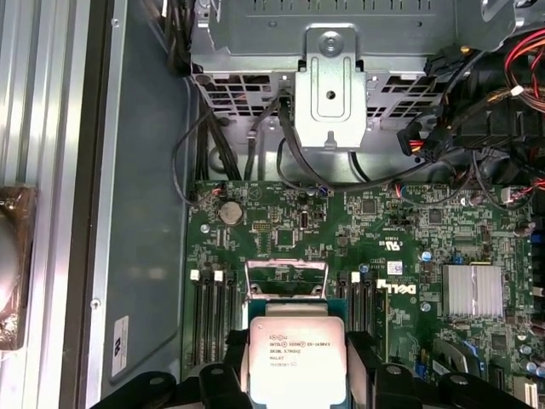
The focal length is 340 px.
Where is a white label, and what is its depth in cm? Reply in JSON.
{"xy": [122, 324], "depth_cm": 19.2}
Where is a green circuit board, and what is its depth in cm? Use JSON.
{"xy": [370, 234], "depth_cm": 29.8}
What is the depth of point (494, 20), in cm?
18.5
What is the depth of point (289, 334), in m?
0.145
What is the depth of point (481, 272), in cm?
28.2
